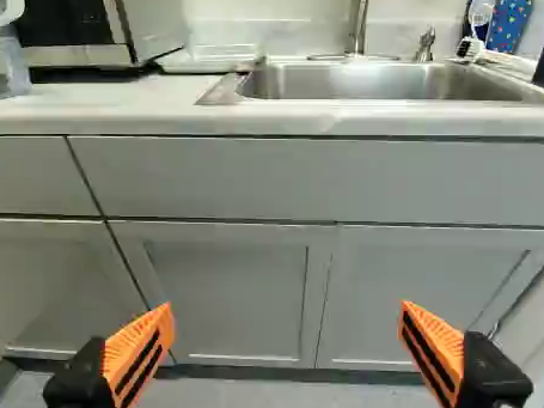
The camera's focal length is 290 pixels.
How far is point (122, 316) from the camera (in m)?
0.759
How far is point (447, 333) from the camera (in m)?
0.144
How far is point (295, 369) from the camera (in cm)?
95.0
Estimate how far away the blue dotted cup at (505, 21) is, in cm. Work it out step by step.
True span: about 7.8 cm
Endpoints: (492, 18), (523, 27)
Span in the image = sqrt((523 - 492)^2 + (27 - 18)^2) = 32 px
Depth = focal length * true span / span in the image = 290 * 7.8 / 32 = 70.7 cm
